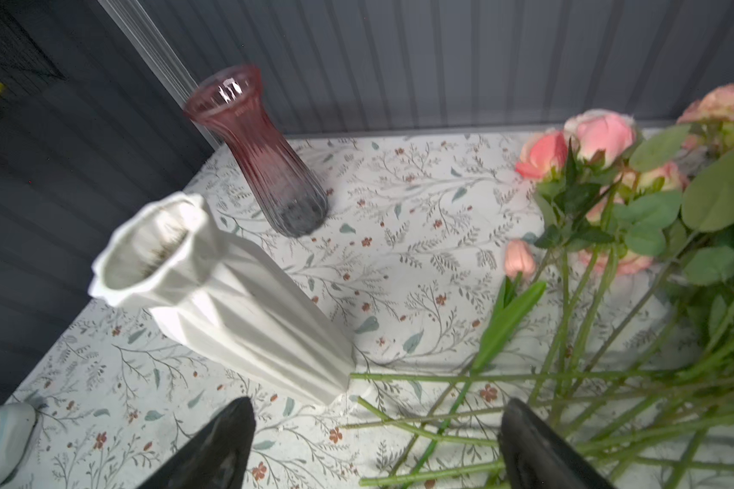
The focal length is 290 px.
(1) If my eyes are on the white ribbed vase and I'm where the camera is, should I glance left or right to spot the cream-pink rose at (x=544, y=152)?
Solution: right
(2) Imagine walking toward the camera from a point far beyond both objects along its line of sight. Which would you reach first, the cream-pink rose at (x=544, y=152) or the white ribbed vase?
Solution: the cream-pink rose
(3) Comparing closeness to the camera, which of these claims is a mistake: the cream-pink rose at (x=544, y=152) is nearer or the white ribbed vase is nearer?
Solution: the cream-pink rose is nearer
(4) Would a small rightward shift of the gripper, as seen by the wrist camera, take it away from or toward the white ribbed vase?
Solution: away from
(5) Rotating the picture 90 degrees counterclockwise, which would sit farther right, the cream-pink rose at (x=544, y=152) or the white ribbed vase?
Solution: the white ribbed vase
(6) Could the gripper sweep through the whole right half of the photo and hit the cream-pink rose at (x=544, y=152)?
Solution: yes
